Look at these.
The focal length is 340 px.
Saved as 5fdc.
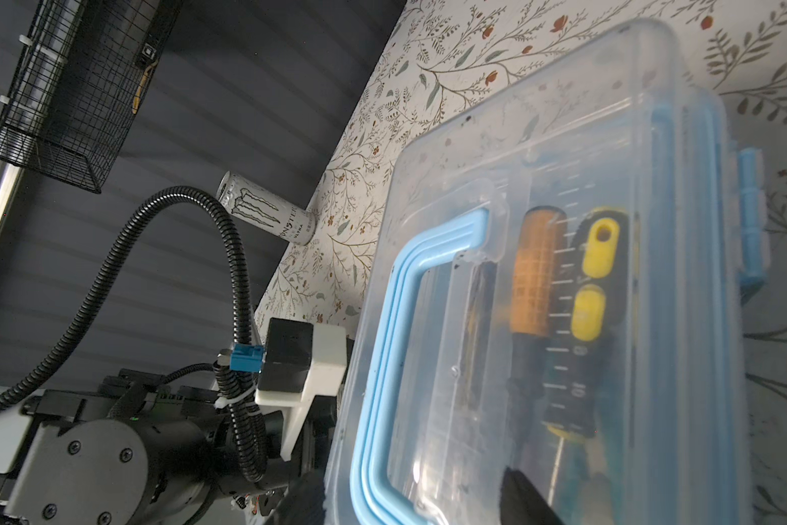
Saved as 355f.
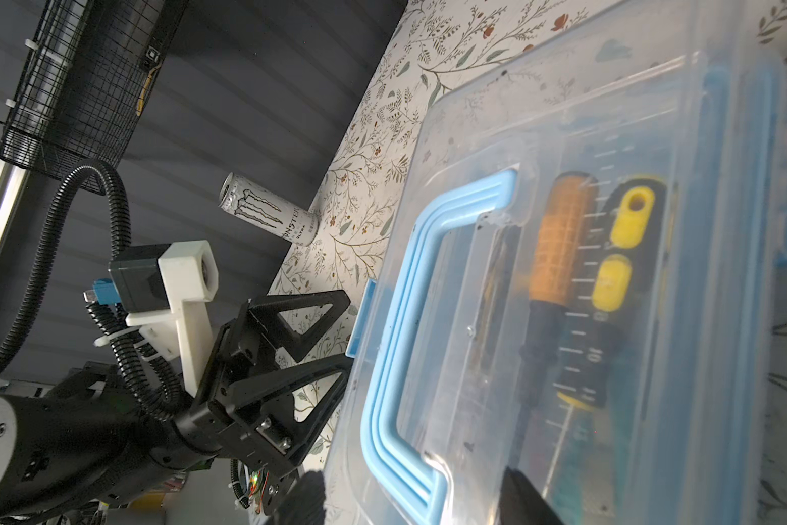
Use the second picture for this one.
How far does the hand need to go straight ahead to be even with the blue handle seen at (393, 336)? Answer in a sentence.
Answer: Along the tool axis, the blue handle seen at (393, 336) sits beyond the tool tip by 79 mm.
